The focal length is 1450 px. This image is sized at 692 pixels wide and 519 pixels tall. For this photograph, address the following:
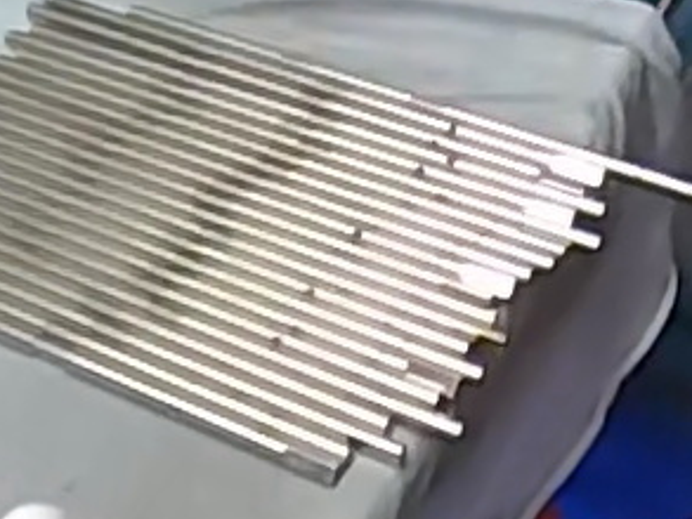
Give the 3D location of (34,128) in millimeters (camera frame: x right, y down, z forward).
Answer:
(-127, -53, 579)

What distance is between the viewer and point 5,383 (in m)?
0.50

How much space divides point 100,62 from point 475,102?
15.7cm

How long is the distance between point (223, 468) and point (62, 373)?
7.1cm

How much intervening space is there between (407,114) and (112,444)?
182mm

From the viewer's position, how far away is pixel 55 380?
1.638 feet

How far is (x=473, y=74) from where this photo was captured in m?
0.59

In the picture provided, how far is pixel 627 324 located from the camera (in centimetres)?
64.3

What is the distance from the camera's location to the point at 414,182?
21.69 inches

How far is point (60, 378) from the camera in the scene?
0.50 metres

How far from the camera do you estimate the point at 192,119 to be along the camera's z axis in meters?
0.58

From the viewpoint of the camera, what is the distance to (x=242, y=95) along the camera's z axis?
58.9cm

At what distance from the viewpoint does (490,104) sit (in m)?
0.57

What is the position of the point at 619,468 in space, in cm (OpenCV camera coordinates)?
(16.8, 12.9, 91.6)

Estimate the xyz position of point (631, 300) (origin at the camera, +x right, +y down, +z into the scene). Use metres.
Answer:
(0.123, 0.018, 0.647)
